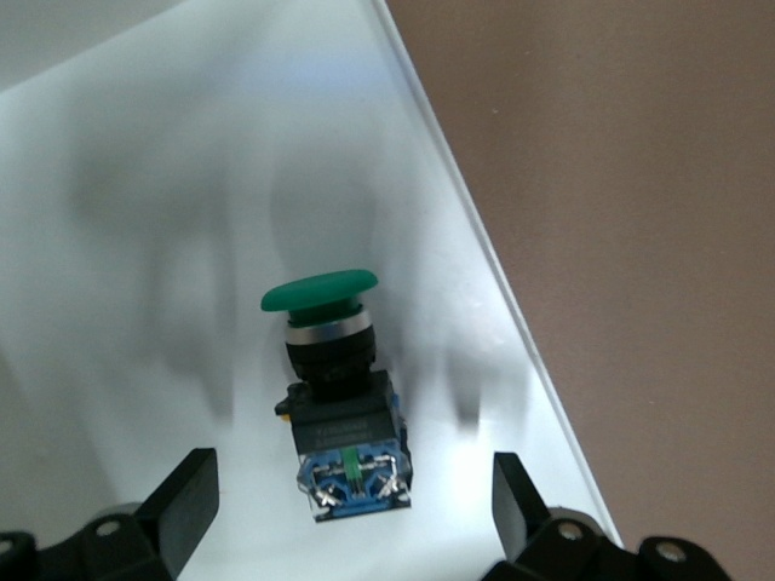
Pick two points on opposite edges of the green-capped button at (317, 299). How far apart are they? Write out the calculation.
Physical size ~ 3.5 cm
Edges: (269, 311), (372, 287)
Apparent size = sqrt((372 - 269)**2 + (311 - 287)**2) = 106 px
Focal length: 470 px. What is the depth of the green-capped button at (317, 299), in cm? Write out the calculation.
Depth = focal length * physical size / apparent size = 470 * 3.5 / 106 = 15.5 cm
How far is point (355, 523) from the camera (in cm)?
18.8
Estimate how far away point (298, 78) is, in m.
0.172
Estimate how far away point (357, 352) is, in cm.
15.5
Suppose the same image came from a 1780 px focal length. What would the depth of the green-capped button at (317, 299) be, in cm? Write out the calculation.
Depth = focal length * physical size / apparent size = 1780 * 3.5 / 106 = 58.8 cm
